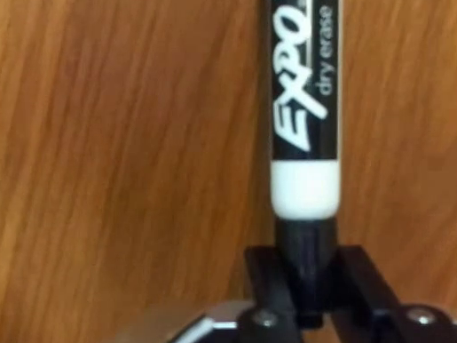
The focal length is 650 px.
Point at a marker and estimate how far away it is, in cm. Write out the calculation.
Pixel: (296, 32)
Edge pixels: (270, 102), (339, 102)
Apparent size = 339 - 270 = 69 px
Real size ≈ 1.7 cm
Depth = focal length × real size / apparent size = 650 × 1.7 / 69 = 16.0 cm
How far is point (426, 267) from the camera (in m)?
0.218
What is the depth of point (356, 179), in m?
0.201
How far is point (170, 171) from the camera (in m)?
0.185
